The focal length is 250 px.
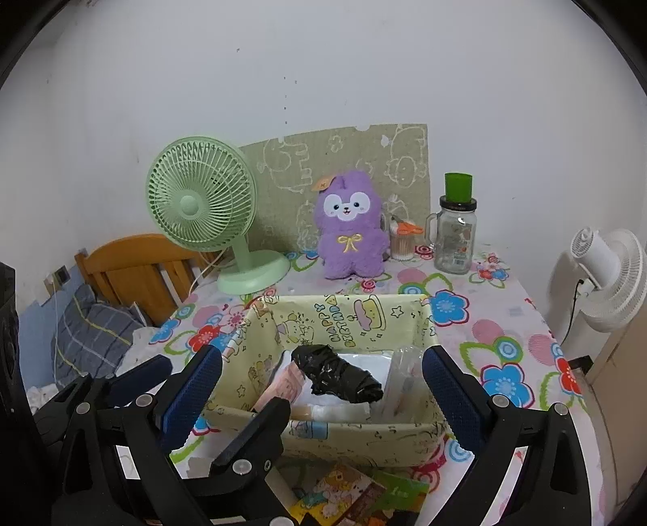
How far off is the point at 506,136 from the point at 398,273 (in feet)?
1.393

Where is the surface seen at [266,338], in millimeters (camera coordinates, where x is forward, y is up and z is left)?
(289, -74, 66)

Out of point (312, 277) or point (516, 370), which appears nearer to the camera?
point (516, 370)

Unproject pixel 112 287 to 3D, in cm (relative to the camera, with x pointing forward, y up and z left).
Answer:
(88.5, -4.9, 100.5)

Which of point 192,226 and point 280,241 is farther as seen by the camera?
point 280,241

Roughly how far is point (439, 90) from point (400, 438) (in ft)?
1.932

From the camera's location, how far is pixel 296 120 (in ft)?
1.526

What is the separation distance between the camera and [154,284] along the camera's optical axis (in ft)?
2.501

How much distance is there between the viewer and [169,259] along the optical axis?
26.84 inches

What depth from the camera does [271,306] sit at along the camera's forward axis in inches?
11.50

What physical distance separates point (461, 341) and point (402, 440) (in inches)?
8.47

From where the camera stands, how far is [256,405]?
22.1 centimetres

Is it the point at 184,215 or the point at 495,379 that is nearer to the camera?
the point at 495,379

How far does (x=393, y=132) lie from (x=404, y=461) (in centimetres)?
55.0

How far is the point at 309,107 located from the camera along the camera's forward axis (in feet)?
1.463

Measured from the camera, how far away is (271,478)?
0.558ft

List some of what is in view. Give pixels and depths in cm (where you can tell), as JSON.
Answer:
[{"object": "yellow cartoon-print box", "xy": [344, 437], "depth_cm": 14.5}, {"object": "crumpled black bag", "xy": [340, 378], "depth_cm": 25.0}, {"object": "white wrapped roll", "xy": [336, 411]}, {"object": "purple plush", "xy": [350, 231], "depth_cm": 45.3}, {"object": "pink packet", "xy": [279, 389], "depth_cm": 24.2}, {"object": "green lid", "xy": [459, 188], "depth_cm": 36.1}]

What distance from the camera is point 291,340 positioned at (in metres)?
0.312
